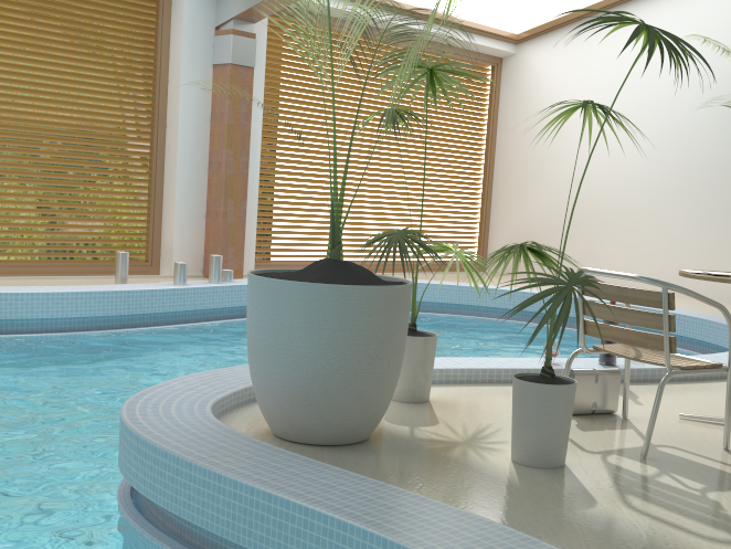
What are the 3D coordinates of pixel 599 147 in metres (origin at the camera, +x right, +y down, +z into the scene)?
(3.02, -1.64, 12.59)

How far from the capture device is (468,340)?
875 centimetres

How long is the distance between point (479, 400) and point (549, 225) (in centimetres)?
861

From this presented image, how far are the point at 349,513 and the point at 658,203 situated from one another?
32.9 ft

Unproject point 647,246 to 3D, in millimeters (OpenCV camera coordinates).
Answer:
(3516, -344, 12088)

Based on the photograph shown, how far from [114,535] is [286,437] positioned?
29.3 inches

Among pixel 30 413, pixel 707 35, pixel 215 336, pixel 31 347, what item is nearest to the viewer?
pixel 30 413

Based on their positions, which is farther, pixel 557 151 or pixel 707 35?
pixel 557 151

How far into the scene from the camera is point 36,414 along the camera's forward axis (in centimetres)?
508

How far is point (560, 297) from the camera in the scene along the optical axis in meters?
3.35

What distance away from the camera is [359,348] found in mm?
3665

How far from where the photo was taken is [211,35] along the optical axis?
10.1 meters

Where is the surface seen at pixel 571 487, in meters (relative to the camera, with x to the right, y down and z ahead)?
(0.73, 0.76, 3.44)

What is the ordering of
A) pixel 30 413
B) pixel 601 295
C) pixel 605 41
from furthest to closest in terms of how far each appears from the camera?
pixel 605 41
pixel 30 413
pixel 601 295

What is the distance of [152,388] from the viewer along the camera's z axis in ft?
14.1

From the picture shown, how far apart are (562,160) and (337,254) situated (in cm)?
960

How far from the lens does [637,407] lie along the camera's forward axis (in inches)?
195

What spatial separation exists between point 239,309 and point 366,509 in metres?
6.55

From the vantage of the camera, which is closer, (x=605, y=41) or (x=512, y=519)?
(x=512, y=519)

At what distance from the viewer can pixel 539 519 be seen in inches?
121

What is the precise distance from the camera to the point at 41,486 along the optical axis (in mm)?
3921

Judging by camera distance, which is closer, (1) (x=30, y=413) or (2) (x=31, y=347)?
(1) (x=30, y=413)

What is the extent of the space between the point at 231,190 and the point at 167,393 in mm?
6102
